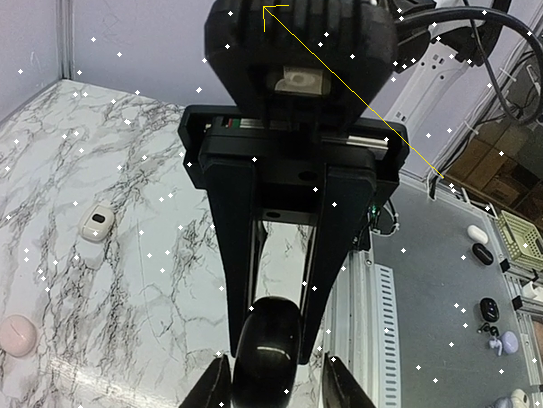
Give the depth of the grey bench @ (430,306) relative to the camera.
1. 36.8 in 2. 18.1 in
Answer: 2
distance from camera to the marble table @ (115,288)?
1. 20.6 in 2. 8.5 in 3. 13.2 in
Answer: 3
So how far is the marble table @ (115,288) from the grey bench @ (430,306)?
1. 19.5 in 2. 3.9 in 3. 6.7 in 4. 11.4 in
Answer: 1
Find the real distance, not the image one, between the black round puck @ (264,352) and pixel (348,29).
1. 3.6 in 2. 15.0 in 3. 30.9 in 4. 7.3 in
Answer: 1
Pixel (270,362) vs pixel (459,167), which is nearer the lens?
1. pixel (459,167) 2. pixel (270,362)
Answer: 2
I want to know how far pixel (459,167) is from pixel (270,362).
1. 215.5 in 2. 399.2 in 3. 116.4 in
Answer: 3
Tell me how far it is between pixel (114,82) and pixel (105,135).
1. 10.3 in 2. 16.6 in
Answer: 1
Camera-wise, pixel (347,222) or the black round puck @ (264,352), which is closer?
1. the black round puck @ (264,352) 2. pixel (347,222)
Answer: 1
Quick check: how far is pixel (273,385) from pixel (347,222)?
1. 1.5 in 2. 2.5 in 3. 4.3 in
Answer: 2
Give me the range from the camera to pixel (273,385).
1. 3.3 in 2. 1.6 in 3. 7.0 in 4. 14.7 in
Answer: 1
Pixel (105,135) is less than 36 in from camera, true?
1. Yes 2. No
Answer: 1
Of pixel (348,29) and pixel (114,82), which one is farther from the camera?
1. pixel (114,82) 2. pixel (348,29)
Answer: 1
